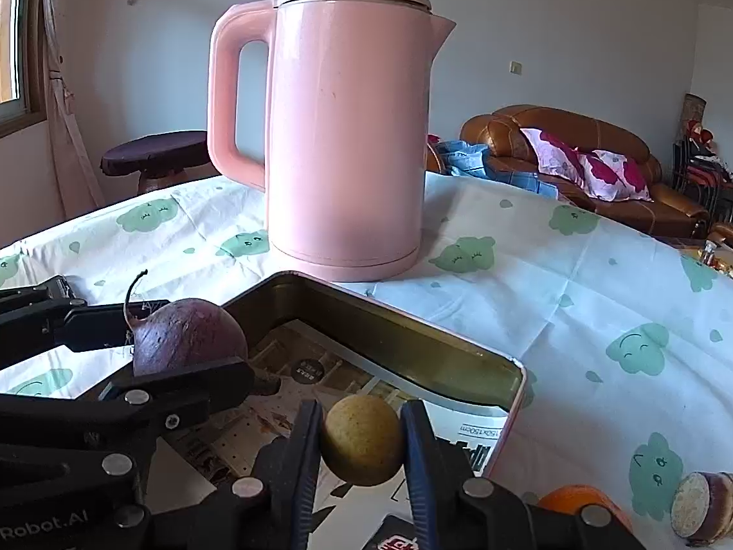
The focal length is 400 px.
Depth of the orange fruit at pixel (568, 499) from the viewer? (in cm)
It's about 12.1 centimeters away.
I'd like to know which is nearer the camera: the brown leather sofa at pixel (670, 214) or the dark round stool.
Closer: the dark round stool
